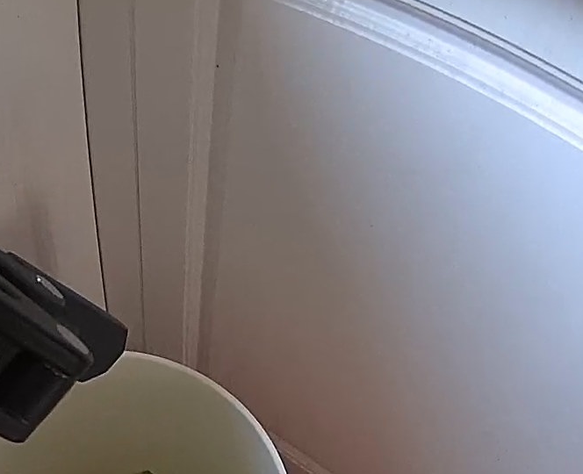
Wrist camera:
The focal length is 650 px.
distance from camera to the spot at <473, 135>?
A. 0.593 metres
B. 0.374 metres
B
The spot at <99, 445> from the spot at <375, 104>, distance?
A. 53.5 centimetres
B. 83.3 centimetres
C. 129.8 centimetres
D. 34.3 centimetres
D
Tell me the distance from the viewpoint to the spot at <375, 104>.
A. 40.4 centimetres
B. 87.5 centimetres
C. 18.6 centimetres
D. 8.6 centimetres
A
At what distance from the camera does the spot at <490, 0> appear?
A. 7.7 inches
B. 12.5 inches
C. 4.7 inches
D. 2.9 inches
B
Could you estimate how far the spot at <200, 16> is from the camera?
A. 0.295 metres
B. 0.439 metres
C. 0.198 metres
B
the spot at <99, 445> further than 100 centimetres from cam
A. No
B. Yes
A
